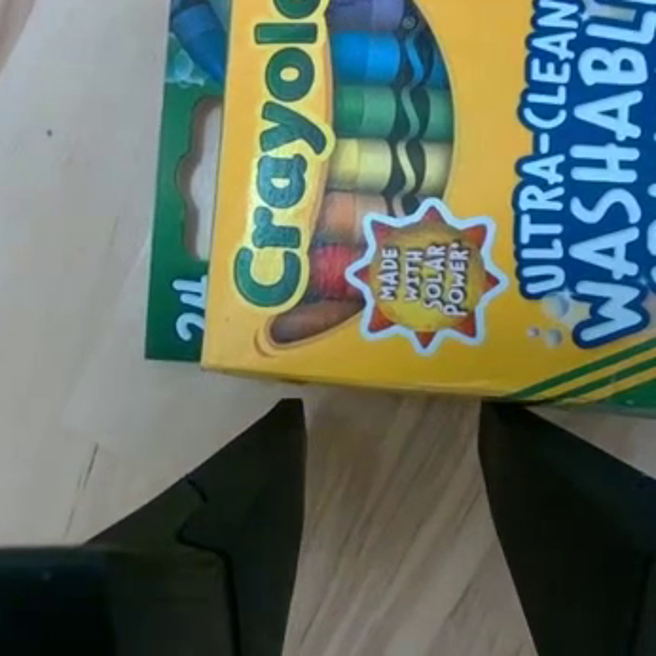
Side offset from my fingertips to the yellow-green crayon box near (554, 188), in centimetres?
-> 1.9 centimetres right
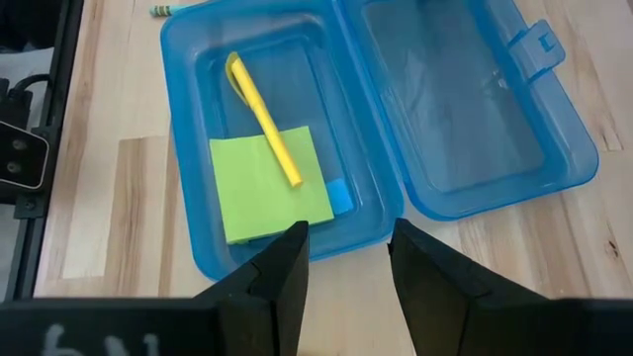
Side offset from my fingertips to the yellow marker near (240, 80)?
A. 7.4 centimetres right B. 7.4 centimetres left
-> B
